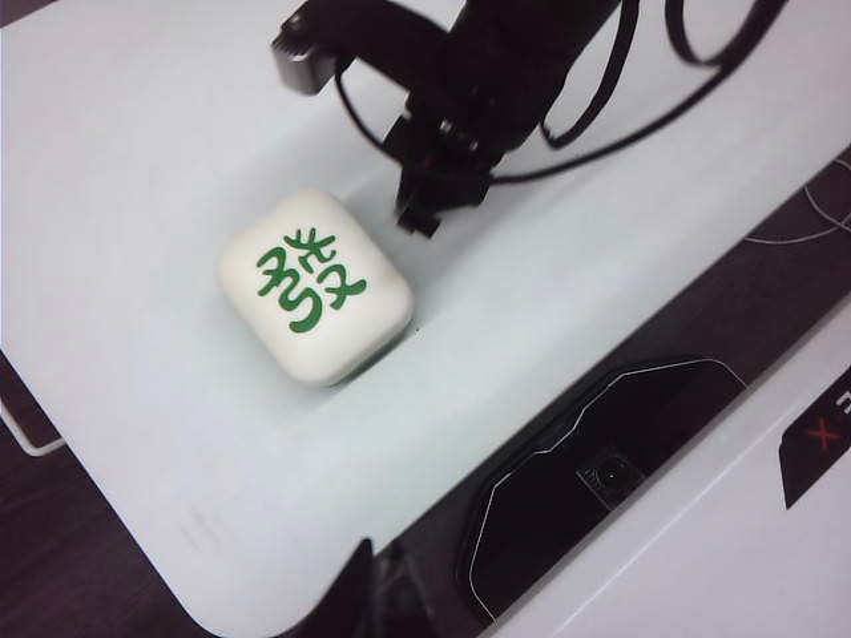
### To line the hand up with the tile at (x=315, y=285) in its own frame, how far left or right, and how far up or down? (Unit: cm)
Go 6.4 centimeters left and 7.4 centimeters down.

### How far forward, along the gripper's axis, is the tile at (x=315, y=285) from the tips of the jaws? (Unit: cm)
It's 25.4 centimeters.

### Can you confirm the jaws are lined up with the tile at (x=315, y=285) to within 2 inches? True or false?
False.

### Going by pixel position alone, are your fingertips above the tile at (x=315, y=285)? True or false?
False.

